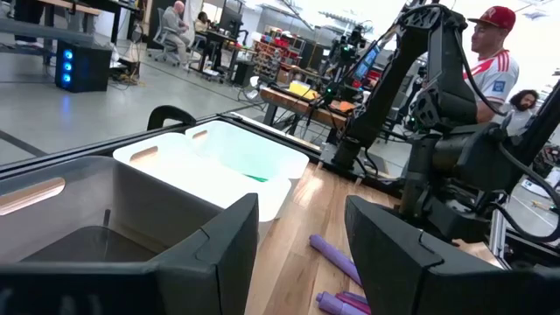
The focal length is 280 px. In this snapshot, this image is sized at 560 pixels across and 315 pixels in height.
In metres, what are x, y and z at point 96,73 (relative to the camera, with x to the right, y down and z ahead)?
(-2.028, -0.942, 3.073)

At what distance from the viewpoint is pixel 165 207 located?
0.317 m

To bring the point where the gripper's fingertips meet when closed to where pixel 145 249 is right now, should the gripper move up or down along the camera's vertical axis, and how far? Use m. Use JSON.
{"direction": "down", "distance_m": 0.085}

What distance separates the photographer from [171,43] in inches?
168.03

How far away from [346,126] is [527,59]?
406.7cm

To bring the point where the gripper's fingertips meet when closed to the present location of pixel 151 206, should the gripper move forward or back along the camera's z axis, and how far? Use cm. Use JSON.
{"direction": "forward", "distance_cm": 21.3}

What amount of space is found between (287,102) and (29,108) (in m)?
2.274

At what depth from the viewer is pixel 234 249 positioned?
6.8 cm

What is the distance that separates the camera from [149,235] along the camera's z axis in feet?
1.108

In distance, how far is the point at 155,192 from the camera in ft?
1.032

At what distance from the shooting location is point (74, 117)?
2.444 m

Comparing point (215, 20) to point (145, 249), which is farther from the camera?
point (215, 20)

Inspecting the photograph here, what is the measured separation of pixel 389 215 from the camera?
0.086 m

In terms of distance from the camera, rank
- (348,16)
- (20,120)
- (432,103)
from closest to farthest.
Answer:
(432,103) → (20,120) → (348,16)

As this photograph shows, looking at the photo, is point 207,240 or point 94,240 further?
point 94,240

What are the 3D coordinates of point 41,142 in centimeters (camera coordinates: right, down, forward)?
(-168.4, -12.4, 196.3)

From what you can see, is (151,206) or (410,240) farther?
(151,206)

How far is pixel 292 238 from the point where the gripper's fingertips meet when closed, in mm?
304

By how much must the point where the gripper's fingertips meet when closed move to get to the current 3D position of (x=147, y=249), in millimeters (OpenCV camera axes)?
(-165, 85, 216)

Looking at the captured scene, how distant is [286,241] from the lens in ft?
1.282

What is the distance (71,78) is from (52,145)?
4.196 ft

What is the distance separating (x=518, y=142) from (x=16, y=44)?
467.6 centimetres

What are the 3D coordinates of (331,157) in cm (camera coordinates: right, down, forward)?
(13.8, -0.8, 79.4)

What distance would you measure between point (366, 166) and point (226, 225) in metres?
0.783

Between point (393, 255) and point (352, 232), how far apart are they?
26mm

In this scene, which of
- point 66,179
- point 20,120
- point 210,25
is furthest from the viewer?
point 210,25

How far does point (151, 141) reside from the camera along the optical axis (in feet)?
1.240
